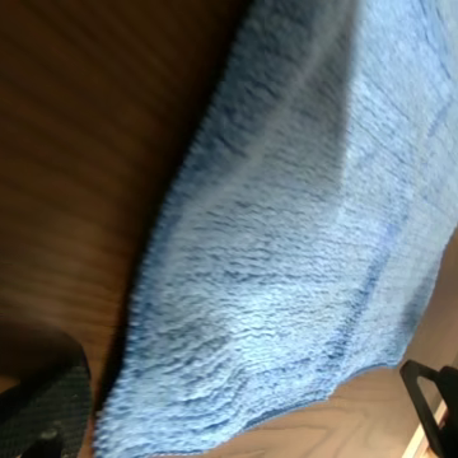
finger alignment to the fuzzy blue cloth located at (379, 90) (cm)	right 4.2, then up 5.1
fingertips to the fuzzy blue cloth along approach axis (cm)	8.9
